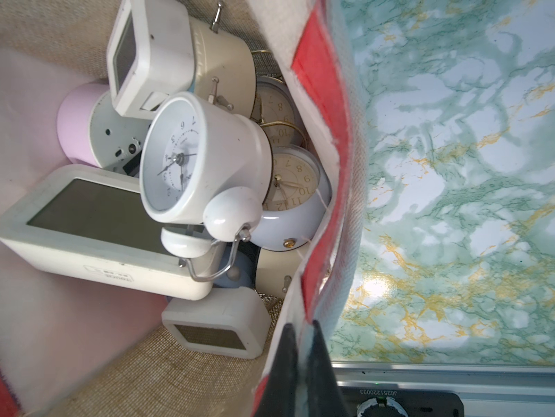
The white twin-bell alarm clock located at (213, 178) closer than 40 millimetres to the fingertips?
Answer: No.
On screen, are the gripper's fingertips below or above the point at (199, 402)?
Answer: Above.
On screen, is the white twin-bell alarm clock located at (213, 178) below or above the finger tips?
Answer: Above.
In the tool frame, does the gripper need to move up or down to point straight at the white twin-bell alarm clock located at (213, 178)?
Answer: Up.
